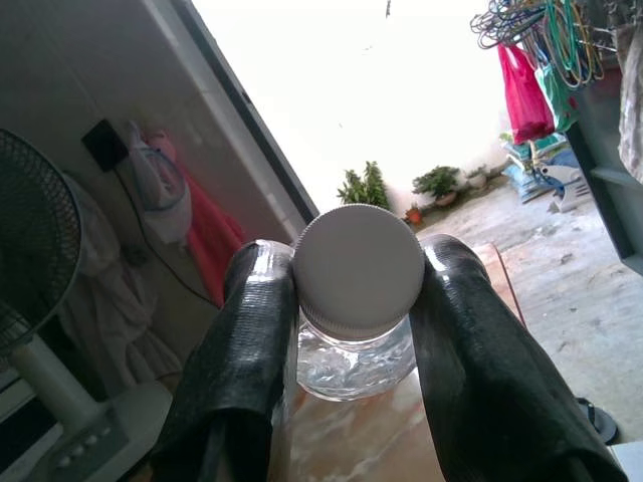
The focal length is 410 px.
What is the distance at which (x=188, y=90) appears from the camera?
804 millimetres

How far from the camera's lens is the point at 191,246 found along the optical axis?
0.851m

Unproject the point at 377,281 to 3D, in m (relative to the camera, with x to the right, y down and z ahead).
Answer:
(0.011, 0.009, 0.084)

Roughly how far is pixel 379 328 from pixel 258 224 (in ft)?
2.611

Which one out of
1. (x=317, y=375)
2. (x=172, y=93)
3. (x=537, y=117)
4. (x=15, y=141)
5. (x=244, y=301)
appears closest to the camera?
(x=244, y=301)

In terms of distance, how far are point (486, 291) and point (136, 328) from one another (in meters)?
1.032

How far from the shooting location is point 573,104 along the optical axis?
3.521 ft

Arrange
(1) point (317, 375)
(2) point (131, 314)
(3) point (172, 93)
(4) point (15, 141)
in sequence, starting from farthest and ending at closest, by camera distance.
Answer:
(2) point (131, 314) > (3) point (172, 93) > (4) point (15, 141) > (1) point (317, 375)

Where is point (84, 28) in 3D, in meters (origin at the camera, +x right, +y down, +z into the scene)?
(-0.474, -0.419, 0.802)

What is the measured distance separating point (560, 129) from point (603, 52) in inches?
10.40

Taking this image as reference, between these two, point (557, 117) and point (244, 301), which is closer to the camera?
point (244, 301)

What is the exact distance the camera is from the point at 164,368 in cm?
101.4

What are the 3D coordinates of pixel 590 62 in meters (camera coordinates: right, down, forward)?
(0.577, -0.382, 0.872)

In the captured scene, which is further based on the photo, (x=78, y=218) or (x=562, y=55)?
(x=562, y=55)

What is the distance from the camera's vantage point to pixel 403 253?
0.085 m

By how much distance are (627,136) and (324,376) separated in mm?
962

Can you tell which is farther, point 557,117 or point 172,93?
point 557,117

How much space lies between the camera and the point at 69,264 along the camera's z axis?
0.611 meters

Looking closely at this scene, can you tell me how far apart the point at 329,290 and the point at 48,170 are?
68.0cm

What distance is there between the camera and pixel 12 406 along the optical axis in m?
0.915

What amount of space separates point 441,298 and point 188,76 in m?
0.842

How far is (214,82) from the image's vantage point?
835 millimetres

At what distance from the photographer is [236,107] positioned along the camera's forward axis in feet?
2.812
